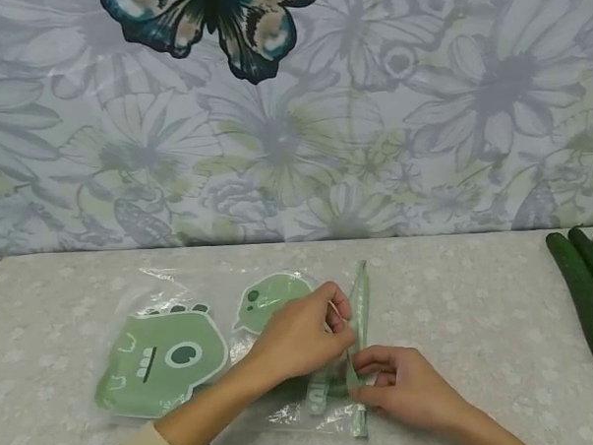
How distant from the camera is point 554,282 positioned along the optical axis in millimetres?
642

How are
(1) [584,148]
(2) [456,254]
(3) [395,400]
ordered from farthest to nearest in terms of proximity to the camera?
(2) [456,254] > (1) [584,148] > (3) [395,400]

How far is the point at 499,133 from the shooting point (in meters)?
0.572

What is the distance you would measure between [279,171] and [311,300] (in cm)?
20.4

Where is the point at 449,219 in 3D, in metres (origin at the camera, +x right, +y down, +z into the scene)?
(0.232, -0.005, 0.699)

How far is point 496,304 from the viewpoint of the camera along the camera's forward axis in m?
0.622

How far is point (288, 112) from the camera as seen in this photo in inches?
22.00

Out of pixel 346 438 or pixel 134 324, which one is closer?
pixel 346 438

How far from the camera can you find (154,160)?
24.35 inches

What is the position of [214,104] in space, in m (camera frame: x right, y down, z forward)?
(-0.093, -0.151, 0.572)

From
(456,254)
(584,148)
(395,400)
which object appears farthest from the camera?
(456,254)

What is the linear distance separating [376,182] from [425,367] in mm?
283

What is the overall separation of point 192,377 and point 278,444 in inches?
5.24

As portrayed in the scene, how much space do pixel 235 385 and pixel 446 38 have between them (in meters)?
0.424

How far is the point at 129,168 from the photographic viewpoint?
23.91 inches

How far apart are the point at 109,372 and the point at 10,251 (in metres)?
0.309

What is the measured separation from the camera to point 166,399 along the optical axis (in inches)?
21.32

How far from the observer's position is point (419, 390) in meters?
0.463

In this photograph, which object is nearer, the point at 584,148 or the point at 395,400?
the point at 395,400

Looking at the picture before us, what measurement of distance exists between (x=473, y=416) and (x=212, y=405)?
0.244 metres

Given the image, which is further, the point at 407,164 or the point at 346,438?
the point at 407,164

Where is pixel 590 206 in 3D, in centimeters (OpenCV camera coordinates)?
(45.1, -2.9, 68.3)

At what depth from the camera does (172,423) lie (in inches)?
16.26
